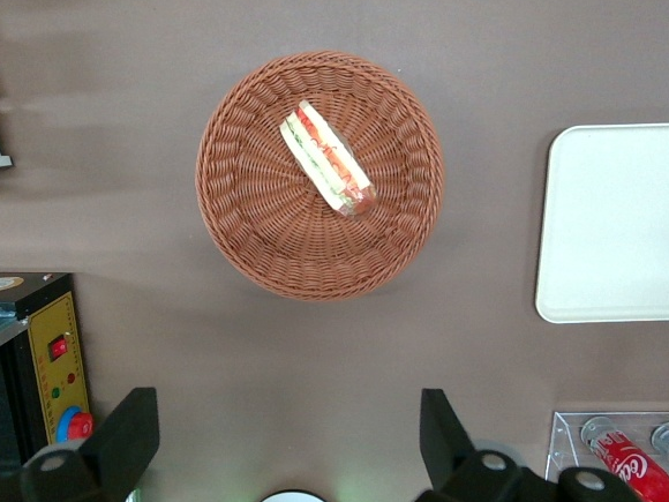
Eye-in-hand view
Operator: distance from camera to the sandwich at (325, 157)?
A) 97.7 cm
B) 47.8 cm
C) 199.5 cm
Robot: B) 47.8 cm
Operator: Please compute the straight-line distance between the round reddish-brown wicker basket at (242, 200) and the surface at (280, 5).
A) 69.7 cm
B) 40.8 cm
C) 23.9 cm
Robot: C) 23.9 cm
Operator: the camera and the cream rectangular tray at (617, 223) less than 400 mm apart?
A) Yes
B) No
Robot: B) No
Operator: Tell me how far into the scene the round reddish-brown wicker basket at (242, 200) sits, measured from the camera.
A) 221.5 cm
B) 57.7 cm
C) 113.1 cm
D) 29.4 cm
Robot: B) 57.7 cm
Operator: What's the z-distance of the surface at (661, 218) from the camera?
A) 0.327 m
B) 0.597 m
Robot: B) 0.597 m
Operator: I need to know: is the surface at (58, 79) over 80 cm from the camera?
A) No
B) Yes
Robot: A) No
